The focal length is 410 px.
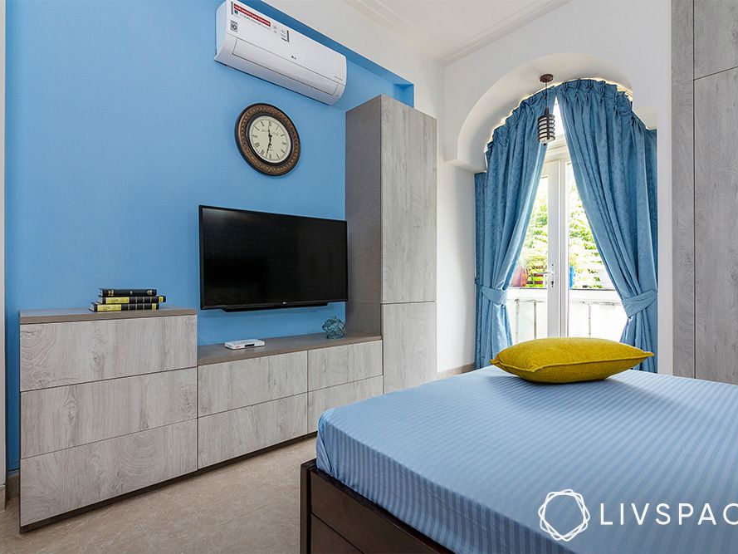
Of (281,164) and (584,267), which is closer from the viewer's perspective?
(281,164)

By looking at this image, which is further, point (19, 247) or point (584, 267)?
point (584, 267)

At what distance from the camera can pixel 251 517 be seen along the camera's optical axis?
5.82 feet

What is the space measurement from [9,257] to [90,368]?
2.33ft

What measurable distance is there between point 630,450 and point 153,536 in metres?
1.75

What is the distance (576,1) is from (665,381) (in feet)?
9.91

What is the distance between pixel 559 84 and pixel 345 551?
405 cm

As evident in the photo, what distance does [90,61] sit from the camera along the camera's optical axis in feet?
7.10

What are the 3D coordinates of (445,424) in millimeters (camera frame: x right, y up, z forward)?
(219, -422, 1178)

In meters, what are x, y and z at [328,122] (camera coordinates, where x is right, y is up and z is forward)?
(-0.33, 1.25, 3.30)

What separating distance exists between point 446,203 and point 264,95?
199cm

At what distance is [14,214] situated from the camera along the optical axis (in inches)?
76.6

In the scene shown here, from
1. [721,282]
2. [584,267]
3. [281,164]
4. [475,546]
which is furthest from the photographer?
[584,267]

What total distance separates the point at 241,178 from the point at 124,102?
0.77 metres

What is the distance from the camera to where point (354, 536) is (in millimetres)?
1090

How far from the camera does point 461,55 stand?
3.97 meters

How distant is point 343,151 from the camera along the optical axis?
3.41 m

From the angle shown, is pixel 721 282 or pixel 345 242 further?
pixel 345 242

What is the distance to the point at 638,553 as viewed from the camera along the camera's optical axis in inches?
26.6

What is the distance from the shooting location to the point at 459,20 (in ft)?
11.4

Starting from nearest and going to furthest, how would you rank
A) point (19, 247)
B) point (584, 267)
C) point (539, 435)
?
point (539, 435) → point (19, 247) → point (584, 267)

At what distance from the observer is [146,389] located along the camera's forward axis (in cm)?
194

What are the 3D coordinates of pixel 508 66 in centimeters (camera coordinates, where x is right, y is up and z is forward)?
(123, 185, 362)
